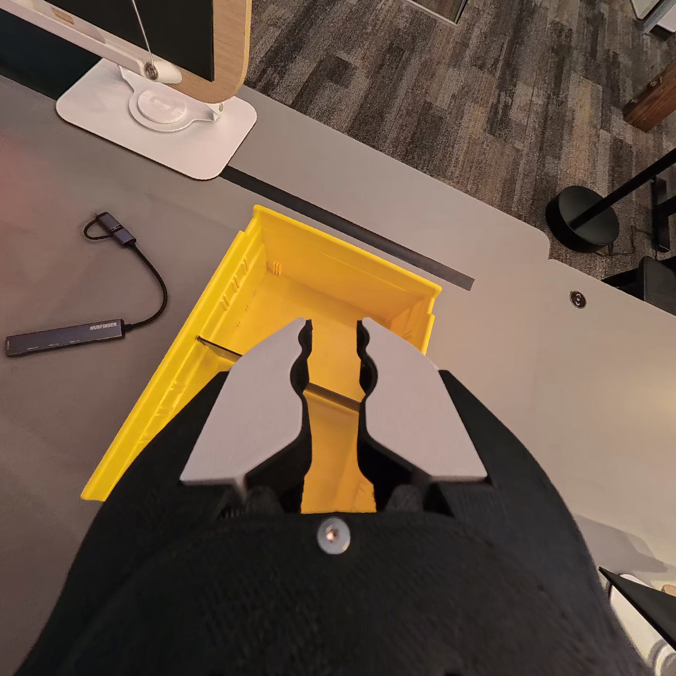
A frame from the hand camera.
**Question:** What's the distance between pixel 168,230 and pixel 604,543? (Unit: centimeters)
**Answer:** 73.5

**Question:** Does the camera see pixel 604,543 from a shorter distance than pixel 26,472? True or false?
**Answer:** False

**Question:** Pixel 168,230: less than 20 centimetres from camera? True or false?
**Answer:** False

**Question:** What distance separates pixel 94,299 from the camera? (Unit: centimeters)
**Answer:** 32.7

**Question:** Pixel 309,495 and pixel 26,472: distance? (Unit: centimeters)
**Answer:** 27.6

**Question:** Estimate depth: pixel 99,36. (Unit: centimeters)
**Answer:** 25.2

**Question:** What is the depth value of pixel 0,374? (Unit: centimeters)
**Answer:** 29.0

**Question:** Along the viewing direction, how far away is pixel 309,495? (Unit: centimeters)
**Answer:** 31.6

